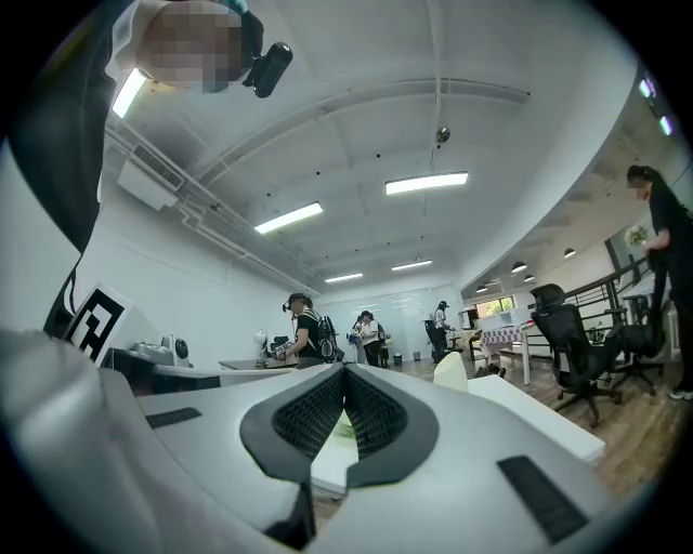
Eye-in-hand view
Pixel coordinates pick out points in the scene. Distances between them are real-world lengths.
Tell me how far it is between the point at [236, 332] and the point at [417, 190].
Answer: Around 497.0 centimetres.
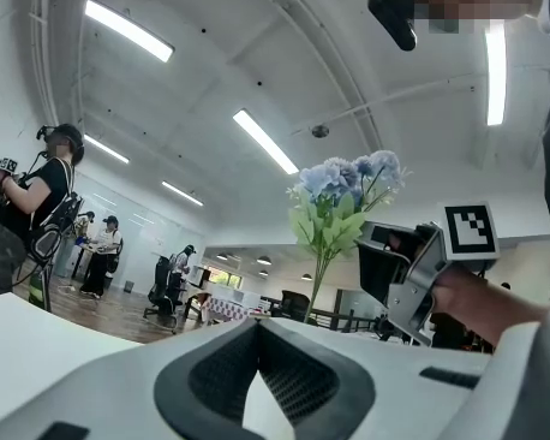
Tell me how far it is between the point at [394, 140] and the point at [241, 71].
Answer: Around 247.2 centimetres.
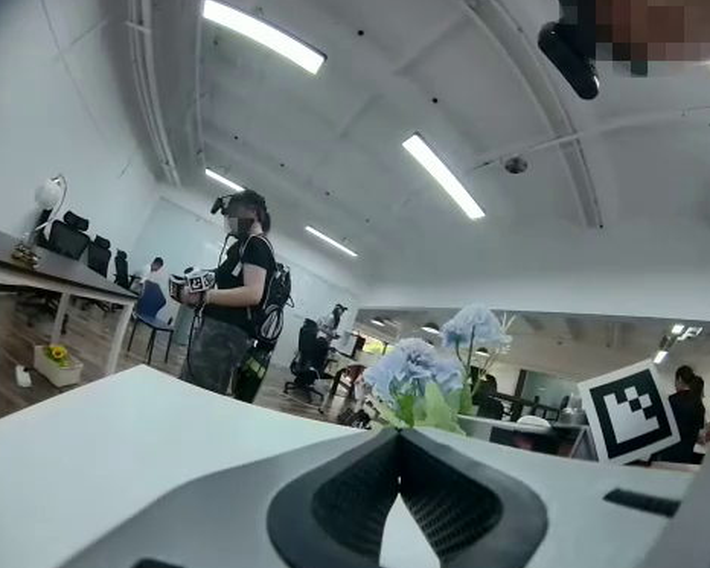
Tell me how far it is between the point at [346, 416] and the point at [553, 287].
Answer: Around 318.2 centimetres.
